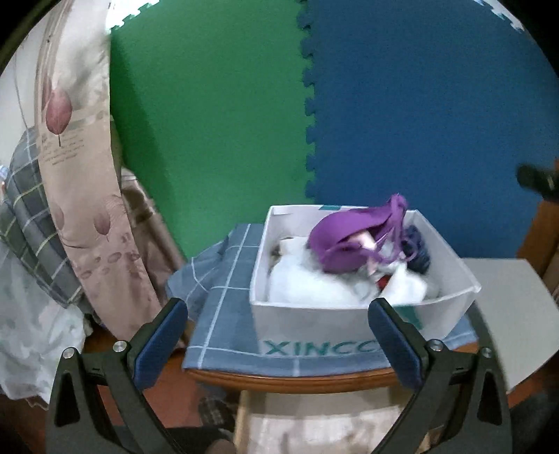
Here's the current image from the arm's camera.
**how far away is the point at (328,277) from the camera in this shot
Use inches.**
11.1 in

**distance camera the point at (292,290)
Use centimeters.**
28.2 cm

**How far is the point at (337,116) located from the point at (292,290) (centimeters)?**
41.0 cm

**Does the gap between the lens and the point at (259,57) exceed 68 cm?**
Nope

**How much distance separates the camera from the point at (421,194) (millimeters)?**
501 mm

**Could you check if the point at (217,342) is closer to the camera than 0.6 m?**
Yep

